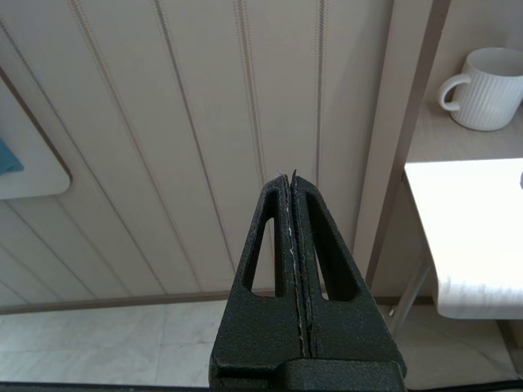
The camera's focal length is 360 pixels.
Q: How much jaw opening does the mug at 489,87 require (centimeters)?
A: 8.9
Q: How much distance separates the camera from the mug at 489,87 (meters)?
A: 0.465
